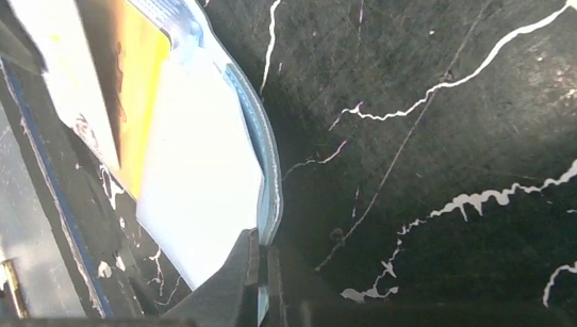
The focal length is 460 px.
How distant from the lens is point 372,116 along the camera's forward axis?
12.0cm

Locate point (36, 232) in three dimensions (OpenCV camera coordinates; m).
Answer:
(-0.250, 0.069, 0.445)

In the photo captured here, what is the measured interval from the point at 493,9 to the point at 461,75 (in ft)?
0.05

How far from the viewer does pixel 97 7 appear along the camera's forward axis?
0.18 metres

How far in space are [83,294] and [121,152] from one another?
221 mm

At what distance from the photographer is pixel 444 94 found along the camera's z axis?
0.10 metres

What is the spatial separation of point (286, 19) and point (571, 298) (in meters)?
0.10

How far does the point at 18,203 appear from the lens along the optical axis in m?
0.48

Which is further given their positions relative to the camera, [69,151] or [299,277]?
[69,151]

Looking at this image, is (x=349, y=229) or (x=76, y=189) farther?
(x=76, y=189)

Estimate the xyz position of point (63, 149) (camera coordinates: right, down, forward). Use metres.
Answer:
(-0.163, -0.010, 0.327)

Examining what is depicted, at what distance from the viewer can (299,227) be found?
0.15 metres

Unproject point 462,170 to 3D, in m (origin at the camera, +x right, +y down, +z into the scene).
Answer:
(0.039, 0.002, 0.106)

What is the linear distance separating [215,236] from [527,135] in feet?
0.36

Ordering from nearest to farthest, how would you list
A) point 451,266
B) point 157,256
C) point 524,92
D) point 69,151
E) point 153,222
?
point 524,92 → point 451,266 → point 153,222 → point 157,256 → point 69,151

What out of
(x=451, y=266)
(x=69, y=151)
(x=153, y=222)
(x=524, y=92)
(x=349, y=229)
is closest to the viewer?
(x=524, y=92)

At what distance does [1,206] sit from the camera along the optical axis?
56.9 centimetres

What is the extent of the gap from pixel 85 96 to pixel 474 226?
16.3 centimetres

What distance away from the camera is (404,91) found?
0.367 feet

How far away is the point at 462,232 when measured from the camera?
10.9 centimetres

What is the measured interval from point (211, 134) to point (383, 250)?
66 mm

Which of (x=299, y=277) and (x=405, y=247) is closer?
(x=299, y=277)

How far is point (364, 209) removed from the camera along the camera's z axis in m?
0.13
